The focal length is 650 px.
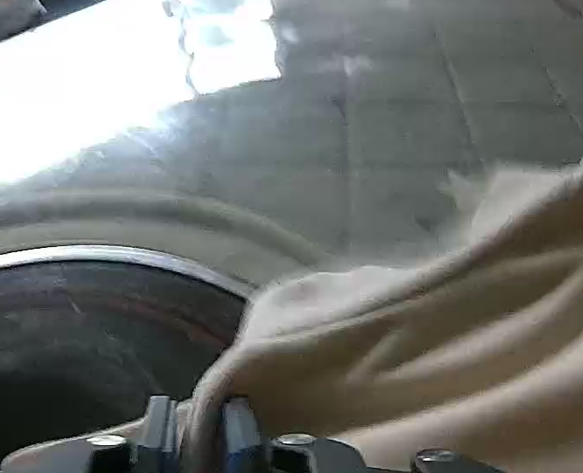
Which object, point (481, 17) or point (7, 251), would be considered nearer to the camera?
point (7, 251)

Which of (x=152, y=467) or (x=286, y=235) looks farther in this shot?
(x=286, y=235)

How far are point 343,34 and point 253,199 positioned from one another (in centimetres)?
16.4

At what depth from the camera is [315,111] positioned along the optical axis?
30.3 centimetres

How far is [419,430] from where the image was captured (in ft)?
0.509

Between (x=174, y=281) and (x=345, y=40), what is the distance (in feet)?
0.674

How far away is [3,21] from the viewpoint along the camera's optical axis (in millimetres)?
1245

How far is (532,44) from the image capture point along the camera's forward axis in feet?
1.158

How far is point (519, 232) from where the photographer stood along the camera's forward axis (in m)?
0.183

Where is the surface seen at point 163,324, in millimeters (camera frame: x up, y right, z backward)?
(-29, -41, -208)

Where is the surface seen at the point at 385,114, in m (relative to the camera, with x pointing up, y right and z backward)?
(0.056, 0.044, -0.297)

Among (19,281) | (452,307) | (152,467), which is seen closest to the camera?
(152,467)

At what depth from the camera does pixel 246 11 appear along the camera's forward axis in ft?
1.343

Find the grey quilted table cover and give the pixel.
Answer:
[366,97]

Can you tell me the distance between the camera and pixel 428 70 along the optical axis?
13.05 inches

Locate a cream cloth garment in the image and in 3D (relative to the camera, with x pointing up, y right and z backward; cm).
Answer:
(543,339), at (-2.8, 7.1, -17.1)

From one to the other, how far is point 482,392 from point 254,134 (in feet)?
0.540

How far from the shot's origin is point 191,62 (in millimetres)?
354

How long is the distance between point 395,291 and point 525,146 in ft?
0.420
